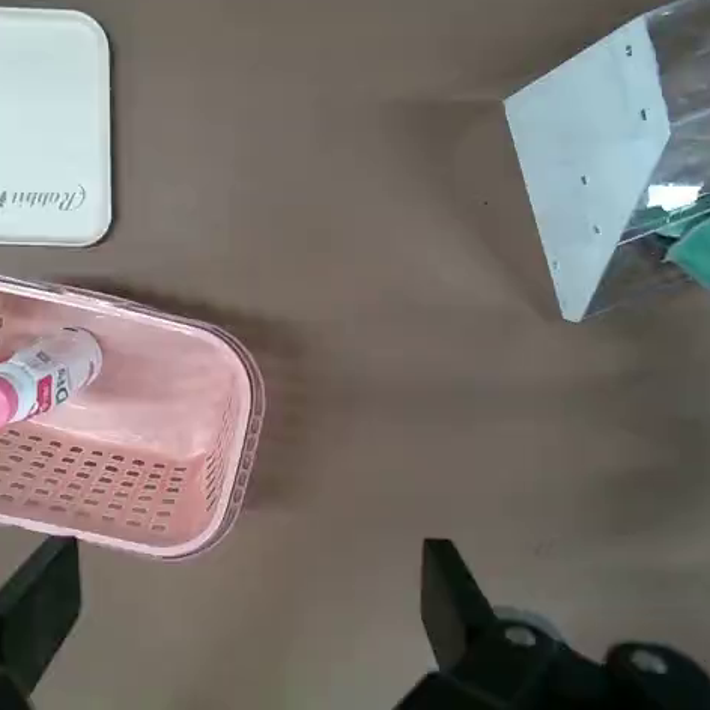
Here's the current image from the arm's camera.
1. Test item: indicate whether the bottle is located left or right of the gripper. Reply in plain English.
Left, I think.
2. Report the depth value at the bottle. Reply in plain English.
It's 43.2cm away.
